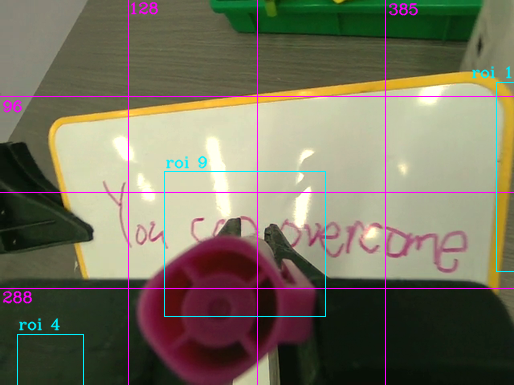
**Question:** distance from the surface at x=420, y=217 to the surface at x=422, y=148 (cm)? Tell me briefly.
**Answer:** About 4.2 cm.

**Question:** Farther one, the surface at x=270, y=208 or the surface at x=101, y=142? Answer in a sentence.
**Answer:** The surface at x=101, y=142 is the more distant one.

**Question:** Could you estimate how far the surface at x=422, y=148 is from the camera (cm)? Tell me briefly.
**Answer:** About 17.8 cm from the camera.

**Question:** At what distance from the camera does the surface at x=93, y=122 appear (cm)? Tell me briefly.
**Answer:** 26.2 cm.

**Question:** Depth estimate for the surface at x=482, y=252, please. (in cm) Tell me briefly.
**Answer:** 18.0 cm from the camera.

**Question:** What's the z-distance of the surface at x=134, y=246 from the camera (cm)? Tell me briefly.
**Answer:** Somewhere near 28.3 cm.

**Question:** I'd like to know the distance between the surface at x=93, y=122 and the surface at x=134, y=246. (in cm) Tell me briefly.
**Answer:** Straight line: 11.3 cm.

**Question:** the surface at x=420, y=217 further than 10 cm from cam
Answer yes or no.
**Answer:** Yes.

